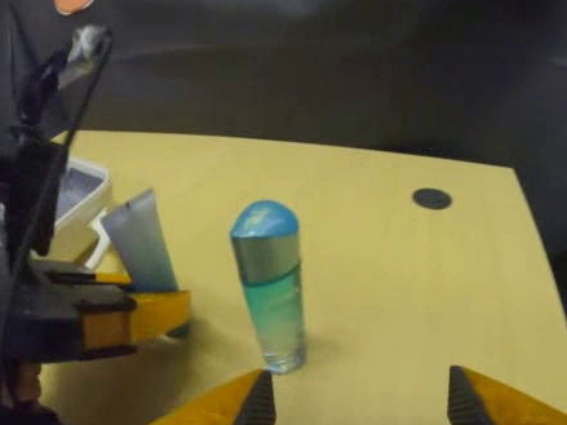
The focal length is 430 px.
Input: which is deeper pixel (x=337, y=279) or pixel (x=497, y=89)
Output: pixel (x=497, y=89)
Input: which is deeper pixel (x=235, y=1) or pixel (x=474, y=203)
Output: pixel (x=235, y=1)
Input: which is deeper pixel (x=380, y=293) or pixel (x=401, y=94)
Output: pixel (x=401, y=94)
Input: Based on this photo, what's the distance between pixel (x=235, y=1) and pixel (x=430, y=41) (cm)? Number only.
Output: 33.3
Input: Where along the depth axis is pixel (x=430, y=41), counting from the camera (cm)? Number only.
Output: 58.3
